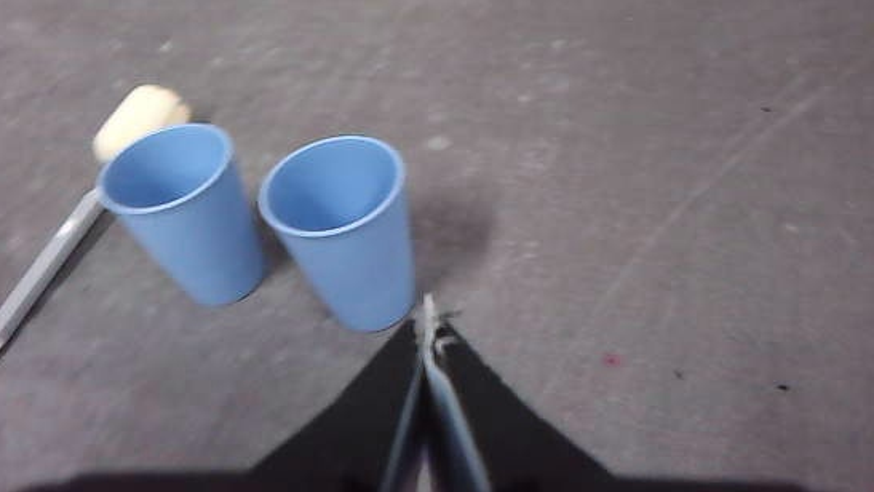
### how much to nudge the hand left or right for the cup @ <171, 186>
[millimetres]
Left by 169 millimeters.

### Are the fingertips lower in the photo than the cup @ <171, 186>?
Yes.

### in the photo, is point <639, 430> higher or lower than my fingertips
Lower.

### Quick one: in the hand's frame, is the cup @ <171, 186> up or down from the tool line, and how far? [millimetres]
Down by 93 millimeters.

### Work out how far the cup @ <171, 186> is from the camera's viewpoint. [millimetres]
~480 millimeters.

